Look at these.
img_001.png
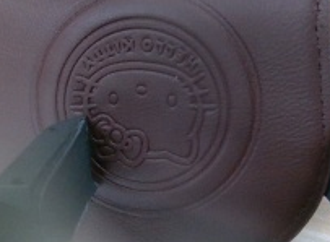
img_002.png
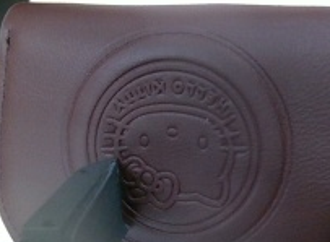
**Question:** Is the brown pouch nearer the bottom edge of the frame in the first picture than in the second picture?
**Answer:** No

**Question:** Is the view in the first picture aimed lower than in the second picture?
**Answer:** Yes

